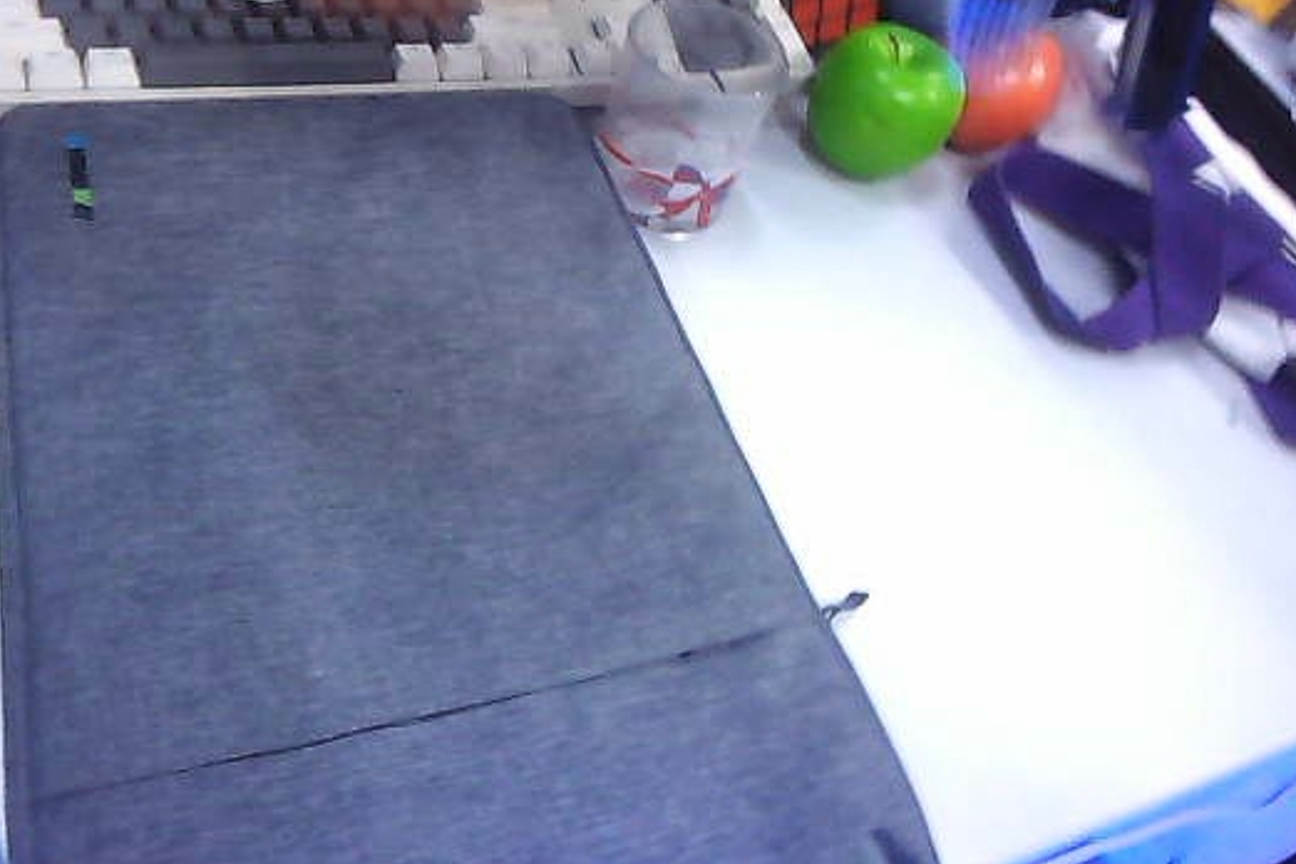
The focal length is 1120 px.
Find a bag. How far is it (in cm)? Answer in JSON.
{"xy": [391, 542], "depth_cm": 40.3}
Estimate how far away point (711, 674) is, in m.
0.396
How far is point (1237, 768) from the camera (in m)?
0.450
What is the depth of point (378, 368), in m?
0.451
